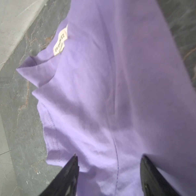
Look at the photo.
In the camera picture, the vertical way to aim at the neck label at [60, 42] is up.
Measured along the approach axis, the fingertips are short of the neck label at [60, 42] by 83 mm.
Measured against the claw, the neck label at [60, 42] lies left.
